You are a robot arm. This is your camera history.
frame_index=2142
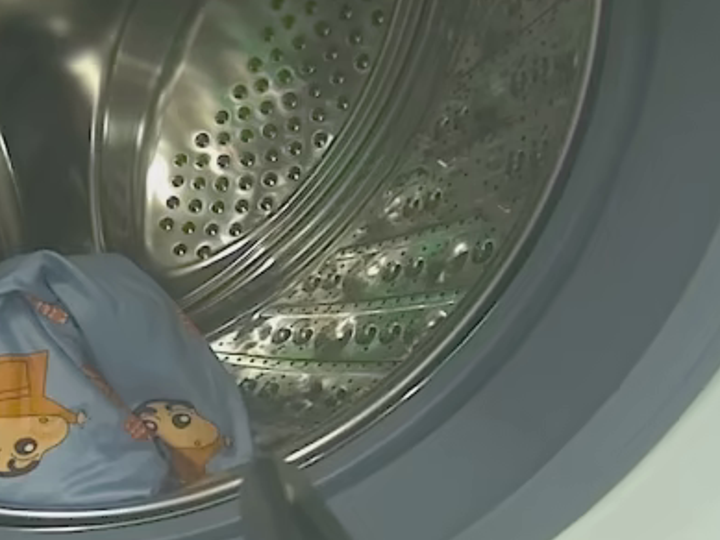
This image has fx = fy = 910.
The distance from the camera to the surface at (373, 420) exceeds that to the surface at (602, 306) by 5 centimetres.
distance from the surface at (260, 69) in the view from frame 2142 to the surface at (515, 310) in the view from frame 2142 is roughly 28 centimetres
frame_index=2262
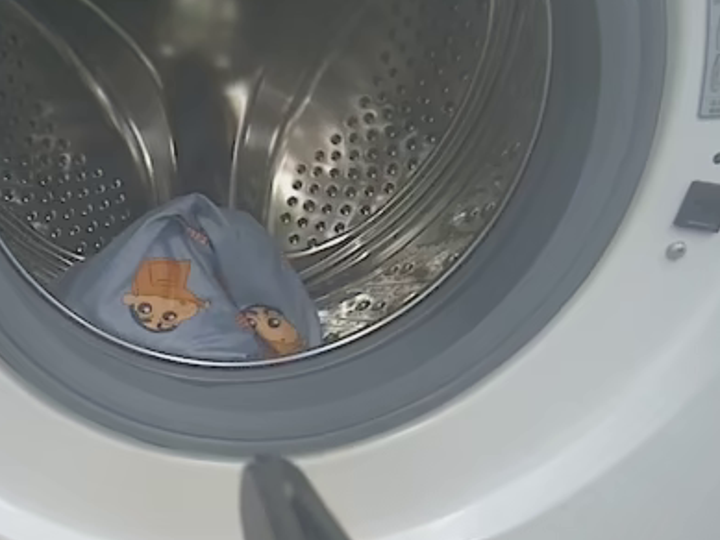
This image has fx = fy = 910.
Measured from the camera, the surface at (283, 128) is 73 centimetres away.
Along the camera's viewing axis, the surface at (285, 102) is 72 centimetres out.
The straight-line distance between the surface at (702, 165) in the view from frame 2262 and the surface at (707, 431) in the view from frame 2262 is 13 centimetres.
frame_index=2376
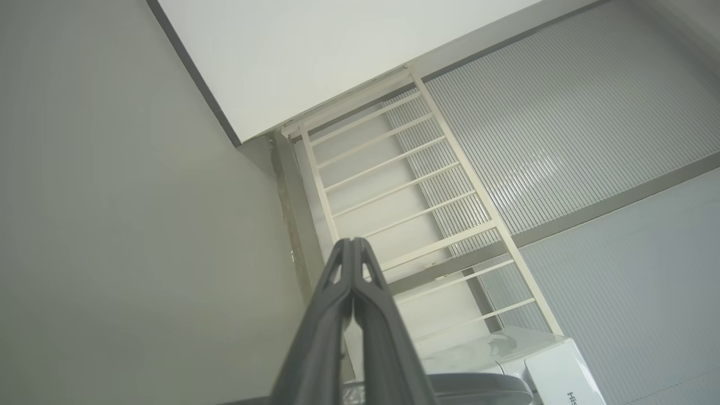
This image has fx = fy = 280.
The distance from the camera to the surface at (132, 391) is 50 centimetres.
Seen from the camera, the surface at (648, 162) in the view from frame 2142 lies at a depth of 25 centimetres.
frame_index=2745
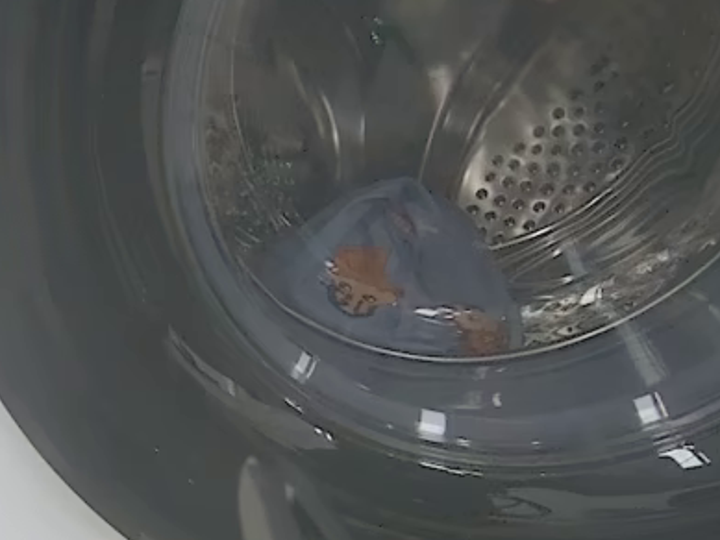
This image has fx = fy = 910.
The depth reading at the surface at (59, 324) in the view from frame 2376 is 44 centimetres.
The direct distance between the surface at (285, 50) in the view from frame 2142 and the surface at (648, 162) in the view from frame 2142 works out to 30 centimetres.
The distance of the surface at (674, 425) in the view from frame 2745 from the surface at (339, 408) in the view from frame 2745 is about 14 centimetres.
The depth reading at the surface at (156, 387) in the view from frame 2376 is 55 centimetres.
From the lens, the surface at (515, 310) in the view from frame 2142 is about 29 centimetres away.
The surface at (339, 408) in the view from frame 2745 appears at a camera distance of 42 centimetres.
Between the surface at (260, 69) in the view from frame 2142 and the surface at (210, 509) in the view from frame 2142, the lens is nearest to the surface at (210, 509) in the view from frame 2142.
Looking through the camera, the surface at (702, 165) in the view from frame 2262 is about 44 centimetres away.
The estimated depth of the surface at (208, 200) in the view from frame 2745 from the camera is 38 centimetres.
